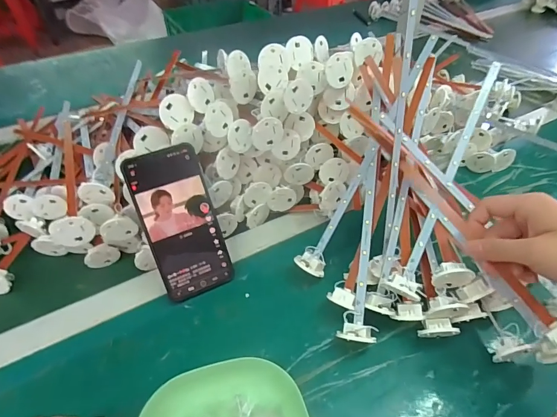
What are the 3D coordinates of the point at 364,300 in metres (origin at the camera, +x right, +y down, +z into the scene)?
(0.088, 0.095, 0.377)

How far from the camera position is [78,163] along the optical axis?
509 mm

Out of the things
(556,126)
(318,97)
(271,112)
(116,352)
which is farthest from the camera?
(556,126)

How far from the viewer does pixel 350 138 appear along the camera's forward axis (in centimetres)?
46.6

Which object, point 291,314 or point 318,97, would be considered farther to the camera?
point 318,97

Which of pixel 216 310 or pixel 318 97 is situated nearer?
pixel 216 310

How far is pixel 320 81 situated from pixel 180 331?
32.7 centimetres

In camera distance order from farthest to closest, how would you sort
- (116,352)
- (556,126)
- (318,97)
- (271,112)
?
1. (556,126)
2. (318,97)
3. (271,112)
4. (116,352)

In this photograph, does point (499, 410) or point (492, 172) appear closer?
point (499, 410)

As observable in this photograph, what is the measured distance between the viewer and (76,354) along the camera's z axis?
37.1 centimetres

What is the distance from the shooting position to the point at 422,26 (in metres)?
0.983

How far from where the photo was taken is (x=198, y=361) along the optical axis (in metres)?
0.372

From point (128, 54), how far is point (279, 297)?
773 millimetres

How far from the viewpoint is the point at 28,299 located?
16.74 inches

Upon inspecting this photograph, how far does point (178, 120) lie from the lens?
1.335 feet

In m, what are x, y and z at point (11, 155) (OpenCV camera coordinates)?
(-0.409, -0.081, 0.561)

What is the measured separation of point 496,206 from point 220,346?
0.299 meters

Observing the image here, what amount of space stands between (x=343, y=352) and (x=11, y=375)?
0.327 m

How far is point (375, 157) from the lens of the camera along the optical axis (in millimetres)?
406

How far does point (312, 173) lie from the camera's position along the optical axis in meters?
0.482

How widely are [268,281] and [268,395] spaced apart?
13.2cm

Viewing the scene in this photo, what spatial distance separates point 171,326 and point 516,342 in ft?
1.139

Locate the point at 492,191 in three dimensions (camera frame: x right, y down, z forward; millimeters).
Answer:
(318, -26, 543)
